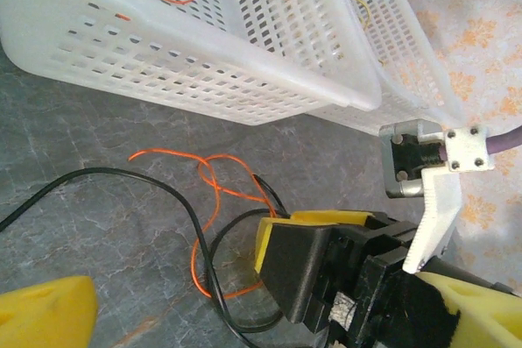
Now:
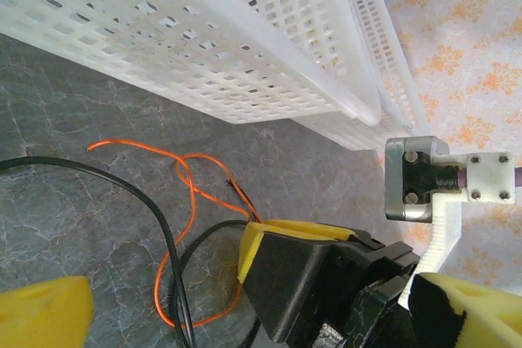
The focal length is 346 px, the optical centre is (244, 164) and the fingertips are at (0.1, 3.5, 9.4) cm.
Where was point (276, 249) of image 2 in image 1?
[284, 237]
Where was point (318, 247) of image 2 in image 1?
[319, 231]
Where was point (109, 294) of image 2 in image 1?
[155, 271]
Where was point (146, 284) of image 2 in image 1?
[184, 263]
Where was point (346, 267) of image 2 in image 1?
[347, 246]
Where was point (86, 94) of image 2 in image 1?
[124, 116]
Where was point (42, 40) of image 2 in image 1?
[86, 81]
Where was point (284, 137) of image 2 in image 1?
[306, 132]
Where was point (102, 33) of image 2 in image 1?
[128, 69]
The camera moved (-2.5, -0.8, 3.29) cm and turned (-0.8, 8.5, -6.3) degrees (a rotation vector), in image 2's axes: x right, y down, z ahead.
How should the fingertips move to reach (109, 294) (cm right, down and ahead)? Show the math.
Match in image 1: (155, 271)
Lens distortion: small
Without the rotation = (155, 271) rotated by (0.8, -8.5, 6.3) degrees = (86, 258)
Disparity in y = 258 - 294 = -36 px
Pixels from centre = 258 - 164 = 94 px
Depth = (focal length * move down - pixels from centre * move ahead) / disparity = (346 * (-0.8) - 94 * 3.29) / (-36) = (-276.8 - 309.26) / (-36) = -586.06 / (-36) = 16.3 cm
Right of the camera = (x - centre x) * depth / focal length = (109 - 244) * 16.3 / 346 = -6.4 cm
Down from the camera = (y - centre y) * depth / focal length = (294 - 164) * 16.3 / 346 = 6.1 cm
From the fingertips = (right, down, depth) - fingertips = (-6.4, 6.1, 16.3) - (0.1, 3.5, 9.4) = (-6.5, 2.6, 6.9) cm
Between the fingers? no
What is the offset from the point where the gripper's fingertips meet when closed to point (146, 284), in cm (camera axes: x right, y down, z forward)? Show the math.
Match in image 1: (184, 263)
Lens distortion: small
Without the rotation = (184, 263) rotated by (0.8, -8.5, 6.3) degrees = (119, 251)
Disparity in y = 251 - 284 = -33 px
Pixels from centre = 251 - 164 = 87 px
Depth = (focal length * move down - pixels from centre * move ahead) / disparity = (346 * (-0.8) - 87 * 3.29) / (-33) = (-276.8 - 286.23) / (-33) = -563.03 / (-33) = 17.1 cm
Right of the camera = (x - centre x) * depth / focal length = (146 - 244) * 17.1 / 346 = -4.8 cm
Down from the camera = (y - centre y) * depth / focal length = (284 - 164) * 17.1 / 346 = 5.9 cm
From the fingertips = (right, down, depth) - fingertips = (-4.8, 5.9, 17.1) - (0.1, 3.5, 9.4) = (-4.9, 2.4, 7.7) cm
Between the fingers? no
